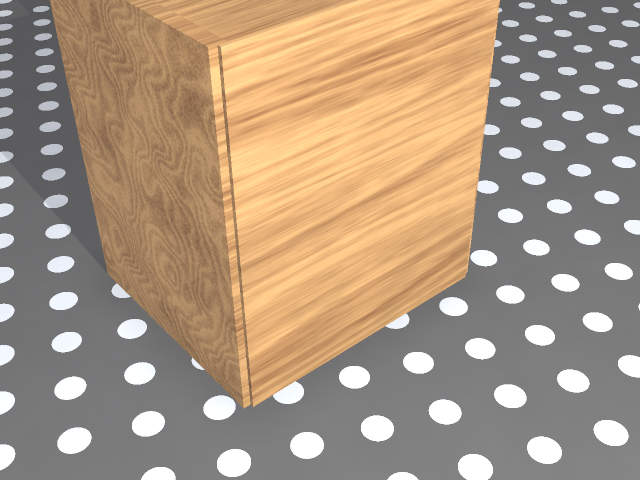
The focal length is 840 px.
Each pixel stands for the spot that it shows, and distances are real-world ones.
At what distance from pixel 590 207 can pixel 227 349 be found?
43.3cm

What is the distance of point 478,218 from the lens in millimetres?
852

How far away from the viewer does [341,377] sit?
68.0 centimetres

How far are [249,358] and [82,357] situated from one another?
0.540 feet

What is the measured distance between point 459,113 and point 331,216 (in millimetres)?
136

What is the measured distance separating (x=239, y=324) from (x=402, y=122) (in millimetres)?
188

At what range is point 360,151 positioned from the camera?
0.597 meters

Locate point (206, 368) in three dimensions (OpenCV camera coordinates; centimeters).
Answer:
(-9.2, 10.4, 68.4)

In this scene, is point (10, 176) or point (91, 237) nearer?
point (91, 237)

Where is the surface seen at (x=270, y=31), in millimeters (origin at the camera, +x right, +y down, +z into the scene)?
(-29, -122, 494)

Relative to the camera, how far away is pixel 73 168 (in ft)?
3.075

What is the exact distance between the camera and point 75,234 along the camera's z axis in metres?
0.839

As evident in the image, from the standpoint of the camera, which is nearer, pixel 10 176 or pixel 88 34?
pixel 88 34

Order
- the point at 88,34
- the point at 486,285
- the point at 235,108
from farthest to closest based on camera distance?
the point at 486,285, the point at 88,34, the point at 235,108

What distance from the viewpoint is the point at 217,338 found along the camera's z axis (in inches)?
25.16

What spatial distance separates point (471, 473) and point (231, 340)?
19.7 centimetres

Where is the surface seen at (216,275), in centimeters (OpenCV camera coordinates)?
(-7.3, 2.5, 59.3)

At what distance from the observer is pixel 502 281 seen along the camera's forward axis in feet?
2.535

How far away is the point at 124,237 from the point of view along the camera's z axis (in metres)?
0.711

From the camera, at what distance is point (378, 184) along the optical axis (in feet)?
2.062

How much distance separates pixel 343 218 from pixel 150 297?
202 millimetres

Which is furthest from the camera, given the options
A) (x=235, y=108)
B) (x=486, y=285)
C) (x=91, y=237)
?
(x=91, y=237)
